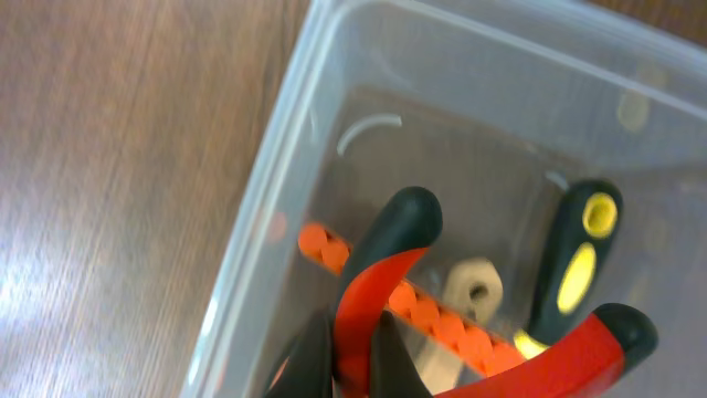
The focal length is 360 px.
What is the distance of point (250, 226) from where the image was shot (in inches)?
7.75

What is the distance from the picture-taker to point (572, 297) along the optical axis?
0.610 feet

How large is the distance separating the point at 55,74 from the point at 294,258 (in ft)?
0.517

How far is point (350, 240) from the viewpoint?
20.2cm

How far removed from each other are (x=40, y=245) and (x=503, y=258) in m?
0.255

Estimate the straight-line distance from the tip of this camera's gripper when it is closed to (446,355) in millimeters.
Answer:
117

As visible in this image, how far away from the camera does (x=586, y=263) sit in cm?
18.4

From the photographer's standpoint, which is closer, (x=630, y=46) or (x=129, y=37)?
(x=129, y=37)

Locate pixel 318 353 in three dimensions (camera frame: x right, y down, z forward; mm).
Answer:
(-6, 30, 70)

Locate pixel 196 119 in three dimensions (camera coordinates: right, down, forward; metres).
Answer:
(-0.083, -0.042, 0.192)

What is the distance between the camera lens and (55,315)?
19.0 cm

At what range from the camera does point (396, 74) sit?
200 millimetres

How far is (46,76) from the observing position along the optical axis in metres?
0.185

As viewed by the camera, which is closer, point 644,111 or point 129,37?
point 129,37

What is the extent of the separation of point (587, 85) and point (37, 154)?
1.011ft

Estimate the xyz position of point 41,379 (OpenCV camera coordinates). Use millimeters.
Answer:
(-166, 98, 191)

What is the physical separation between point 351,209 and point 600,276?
157 mm

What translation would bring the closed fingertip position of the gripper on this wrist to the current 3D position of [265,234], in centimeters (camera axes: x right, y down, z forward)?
(-4.7, -1.5, 10.3)

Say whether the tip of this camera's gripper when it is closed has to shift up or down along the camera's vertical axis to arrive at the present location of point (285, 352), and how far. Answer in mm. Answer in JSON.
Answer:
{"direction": "down", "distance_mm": 51}

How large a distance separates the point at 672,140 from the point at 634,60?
54 millimetres

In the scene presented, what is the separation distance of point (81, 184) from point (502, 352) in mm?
229

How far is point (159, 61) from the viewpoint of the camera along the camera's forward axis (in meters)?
0.189

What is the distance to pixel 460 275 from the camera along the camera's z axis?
190 mm

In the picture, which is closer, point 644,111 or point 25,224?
point 25,224

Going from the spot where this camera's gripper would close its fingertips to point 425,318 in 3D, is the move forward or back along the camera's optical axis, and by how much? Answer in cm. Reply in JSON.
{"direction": "forward", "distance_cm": 7.1}
